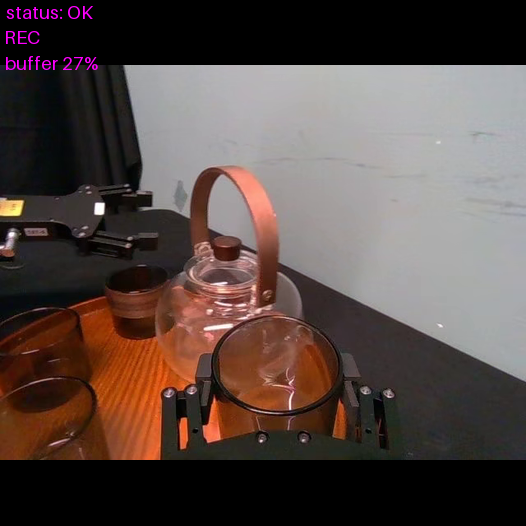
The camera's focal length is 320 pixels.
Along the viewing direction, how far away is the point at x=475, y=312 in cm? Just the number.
34.7
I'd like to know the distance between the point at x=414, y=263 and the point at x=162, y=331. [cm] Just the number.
29.5
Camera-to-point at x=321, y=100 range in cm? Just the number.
43.2
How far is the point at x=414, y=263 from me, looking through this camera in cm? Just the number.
38.6
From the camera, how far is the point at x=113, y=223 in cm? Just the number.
74.6
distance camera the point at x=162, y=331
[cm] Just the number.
29.3
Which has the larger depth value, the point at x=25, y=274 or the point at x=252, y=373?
point at x=25, y=274
